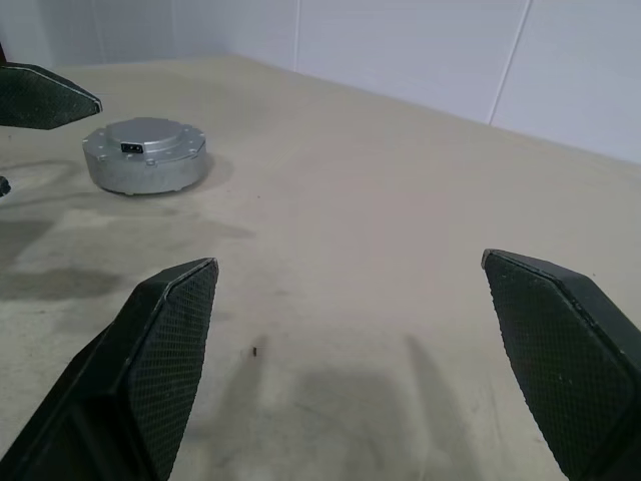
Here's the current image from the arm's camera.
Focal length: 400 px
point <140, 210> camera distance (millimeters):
290
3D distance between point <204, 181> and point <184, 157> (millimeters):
38
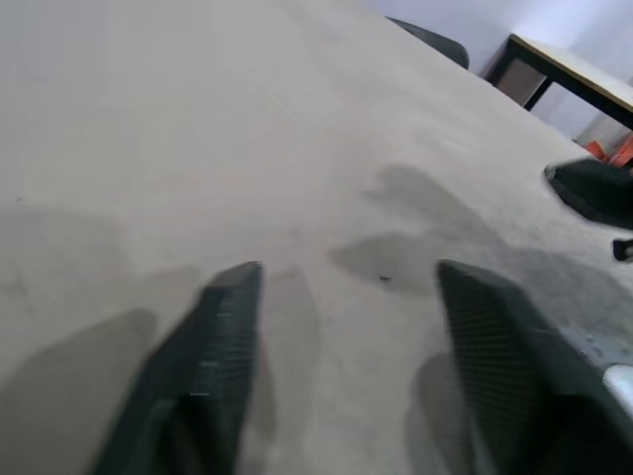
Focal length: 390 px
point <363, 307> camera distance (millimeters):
145
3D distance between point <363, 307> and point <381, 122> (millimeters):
181
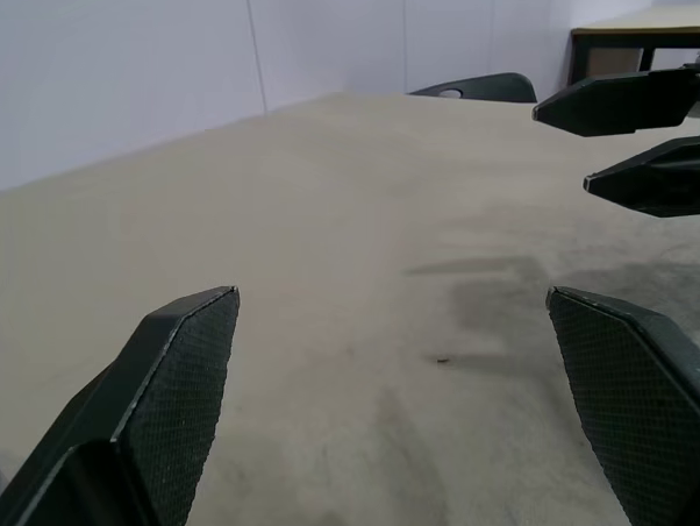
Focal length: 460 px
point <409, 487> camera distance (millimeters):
166
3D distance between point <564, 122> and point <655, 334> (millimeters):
178
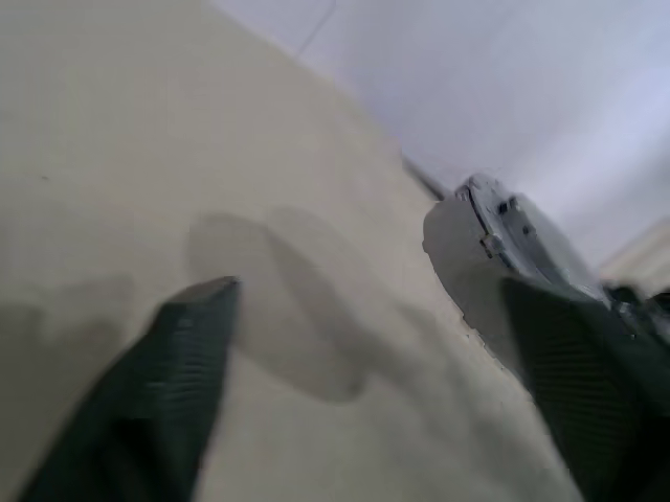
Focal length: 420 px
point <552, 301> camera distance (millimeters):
82
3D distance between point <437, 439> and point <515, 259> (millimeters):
116
